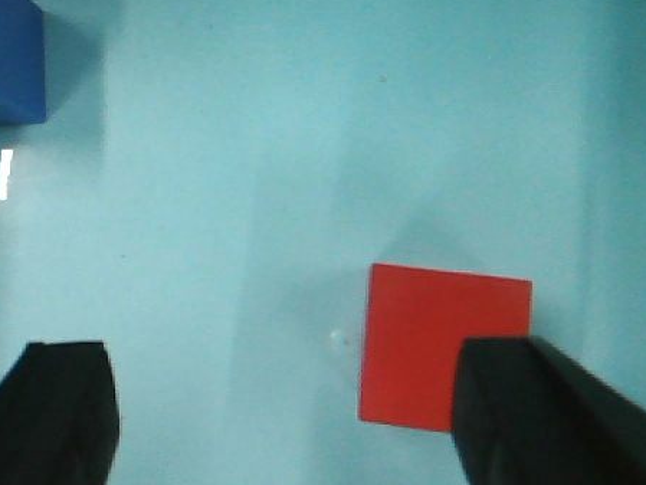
Which is nearer to us in this shot, the red cube at (433, 333) or the spot at (347, 71)?

Pretty sure it's the red cube at (433, 333).

Which is nearer to us in this shot, the spot at (501, 390) or the spot at (573, 35)?

Pretty sure it's the spot at (501, 390).

Which is nearer to us in this shot, the spot at (134, 324) or the spot at (433, 377)?

Pretty sure it's the spot at (433, 377).

Checking: how far is the spot at (239, 49) from my camera right now?

Approximately 0.202 m.

need distance the spot at (507, 238) to the red cube at (433, 333)

My estimate is 0.044 m.

The spot at (507, 238) is how far from the camera?

Approximately 0.197 m.

Give the 3D distance separating the spot at (347, 71) and the spot at (501, 390).

They're about 0.125 m apart.

